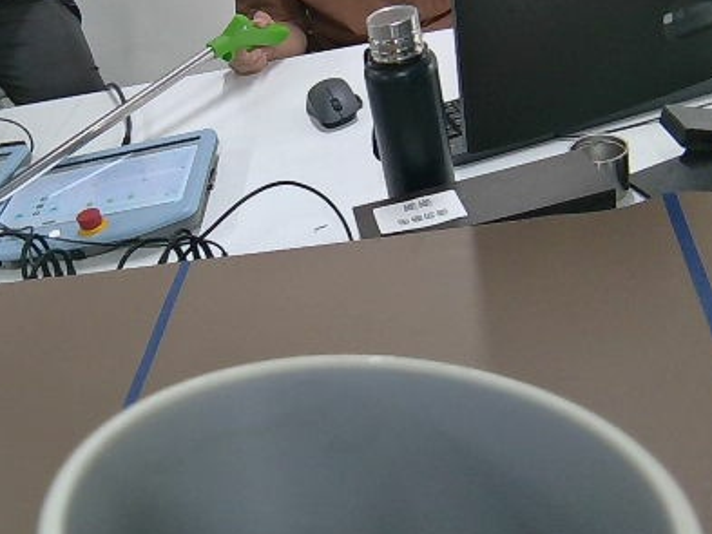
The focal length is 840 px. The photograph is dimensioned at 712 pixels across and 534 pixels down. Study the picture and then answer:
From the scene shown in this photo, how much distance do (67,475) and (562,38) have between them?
0.625 meters

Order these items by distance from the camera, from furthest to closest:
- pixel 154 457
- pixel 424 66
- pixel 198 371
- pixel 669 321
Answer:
pixel 424 66 → pixel 198 371 → pixel 669 321 → pixel 154 457

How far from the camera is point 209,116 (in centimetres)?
122.7

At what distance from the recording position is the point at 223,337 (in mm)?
641

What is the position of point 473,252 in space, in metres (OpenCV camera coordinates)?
(0.091, -0.012, 0.665)

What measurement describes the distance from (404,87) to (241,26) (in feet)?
1.776

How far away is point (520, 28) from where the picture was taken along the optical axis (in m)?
0.658

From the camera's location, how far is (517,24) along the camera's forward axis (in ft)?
2.152

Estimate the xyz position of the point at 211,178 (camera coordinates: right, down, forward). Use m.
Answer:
(-0.186, -0.114, 1.064)

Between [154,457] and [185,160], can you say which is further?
[185,160]

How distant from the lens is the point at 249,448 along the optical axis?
0.495 feet

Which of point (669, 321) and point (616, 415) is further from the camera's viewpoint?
point (669, 321)

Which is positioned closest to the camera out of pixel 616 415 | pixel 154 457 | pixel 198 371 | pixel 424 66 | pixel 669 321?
pixel 154 457

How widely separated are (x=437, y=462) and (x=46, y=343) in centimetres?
59.2

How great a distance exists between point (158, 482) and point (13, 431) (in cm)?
51.3

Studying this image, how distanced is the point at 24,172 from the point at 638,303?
80.9 cm

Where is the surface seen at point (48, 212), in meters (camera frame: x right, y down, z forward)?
(-0.388, -0.068, 1.024)

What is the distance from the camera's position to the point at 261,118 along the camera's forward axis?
1.184 m

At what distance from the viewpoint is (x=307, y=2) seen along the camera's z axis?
5.041 ft

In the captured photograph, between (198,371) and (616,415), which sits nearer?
(616,415)

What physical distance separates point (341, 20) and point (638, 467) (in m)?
1.490

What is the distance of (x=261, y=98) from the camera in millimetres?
1242

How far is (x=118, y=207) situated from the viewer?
99.5 cm
